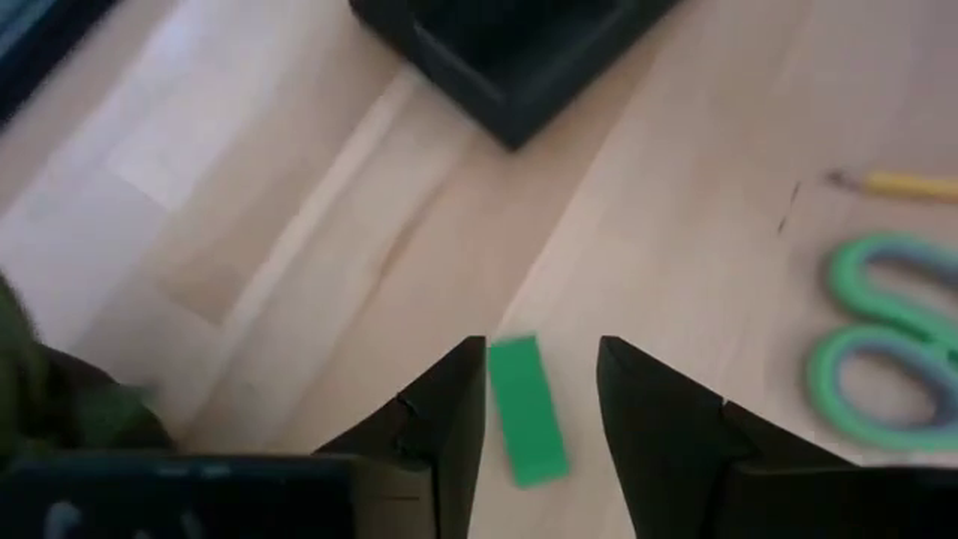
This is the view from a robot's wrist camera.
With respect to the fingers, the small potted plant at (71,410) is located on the left.
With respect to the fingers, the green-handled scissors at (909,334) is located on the right.
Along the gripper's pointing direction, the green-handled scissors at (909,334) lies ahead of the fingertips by 5.1 cm.
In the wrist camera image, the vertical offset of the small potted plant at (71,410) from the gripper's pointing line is 1.8 cm down.
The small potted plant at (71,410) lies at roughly 12.0 cm from the camera.
